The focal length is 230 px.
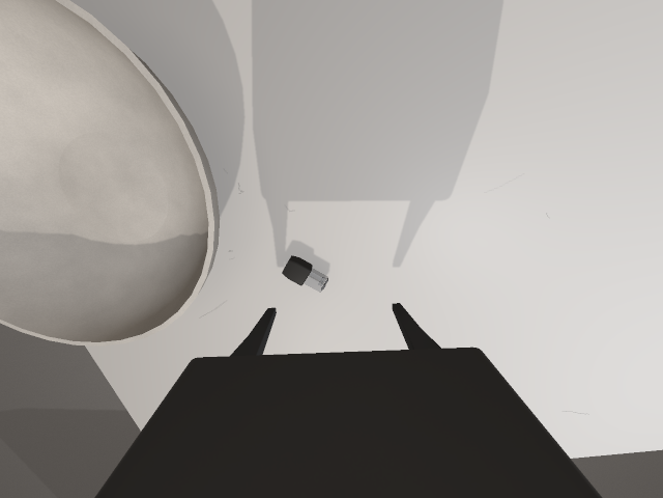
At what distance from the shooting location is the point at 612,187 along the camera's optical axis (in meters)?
0.156

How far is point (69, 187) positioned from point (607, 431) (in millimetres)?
511

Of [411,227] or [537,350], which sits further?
[537,350]

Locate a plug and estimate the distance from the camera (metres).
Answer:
(305, 274), 0.168 metres

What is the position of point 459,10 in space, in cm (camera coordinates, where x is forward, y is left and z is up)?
(12.7, -7.0, 13.0)

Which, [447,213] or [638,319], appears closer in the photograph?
[447,213]

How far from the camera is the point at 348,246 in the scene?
173 millimetres

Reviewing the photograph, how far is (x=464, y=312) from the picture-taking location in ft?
0.625

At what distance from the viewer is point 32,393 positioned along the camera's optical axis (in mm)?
1349

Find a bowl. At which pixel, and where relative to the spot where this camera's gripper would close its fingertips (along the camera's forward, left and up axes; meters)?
(94, 185), offset (-0.007, 0.162, 0.085)

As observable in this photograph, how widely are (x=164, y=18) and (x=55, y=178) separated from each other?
4.96 inches

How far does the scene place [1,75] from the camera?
0.126m

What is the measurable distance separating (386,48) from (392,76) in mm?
14

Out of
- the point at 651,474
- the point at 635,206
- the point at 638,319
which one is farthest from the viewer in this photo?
the point at 651,474

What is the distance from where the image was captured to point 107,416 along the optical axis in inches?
55.20

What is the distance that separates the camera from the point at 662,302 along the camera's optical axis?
18.4cm

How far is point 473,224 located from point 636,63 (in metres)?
0.120

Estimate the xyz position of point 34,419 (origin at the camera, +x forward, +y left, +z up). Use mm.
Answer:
(1422, 1811, -1040)

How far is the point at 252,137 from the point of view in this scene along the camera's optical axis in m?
0.150
